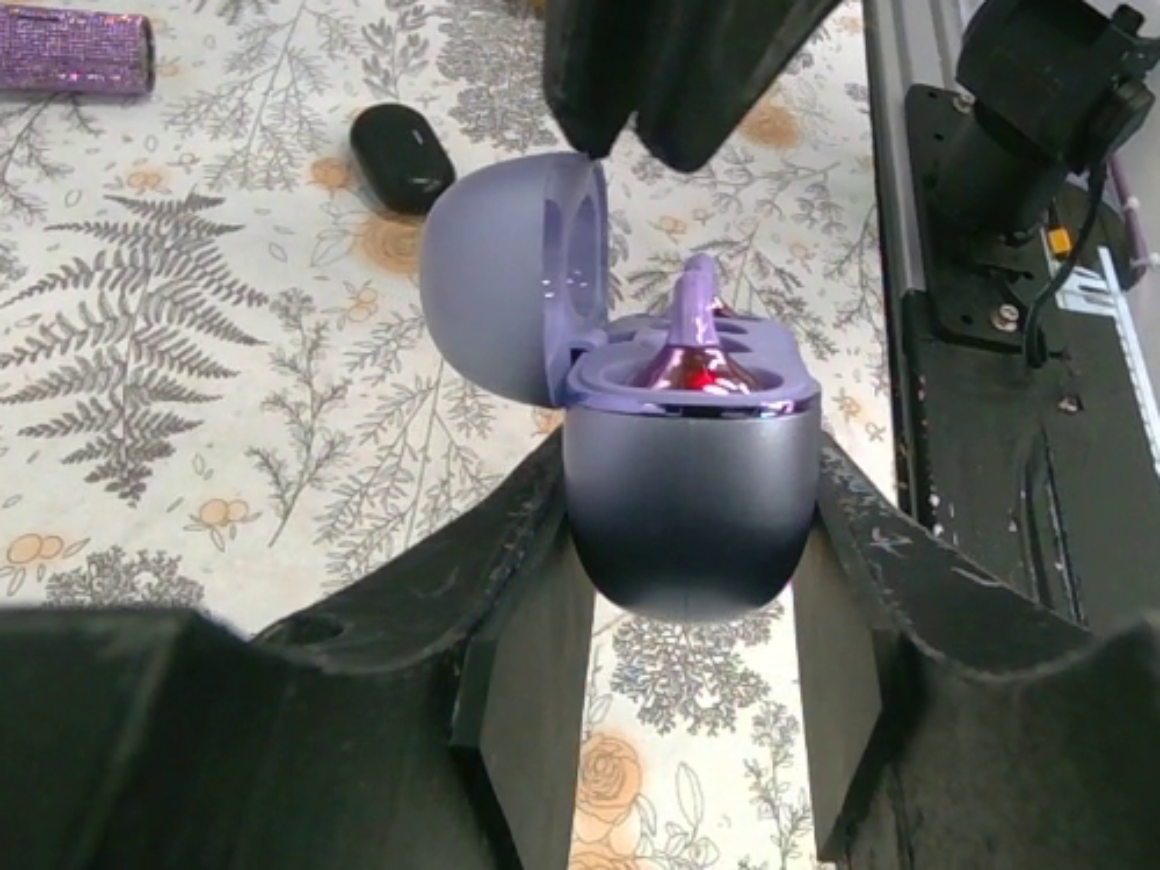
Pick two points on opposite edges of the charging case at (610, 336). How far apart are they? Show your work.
Real span ≈ 5.3 cm
Edges: (496, 164), (780, 591)
Span in pixels = √((780 − 496)² + (591 − 164)²) = 513 px
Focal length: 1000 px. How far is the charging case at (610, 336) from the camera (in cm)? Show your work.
Depth = focal length × real span ÷ span in pixels = 1000 × 5.3 ÷ 513 = 10.3 cm
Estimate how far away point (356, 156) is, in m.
0.478
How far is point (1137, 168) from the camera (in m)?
0.631
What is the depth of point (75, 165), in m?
0.448
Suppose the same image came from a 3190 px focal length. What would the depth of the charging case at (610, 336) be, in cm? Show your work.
Depth = focal length × real span ÷ span in pixels = 3190 × 5.3 ÷ 513 = 33.0 cm
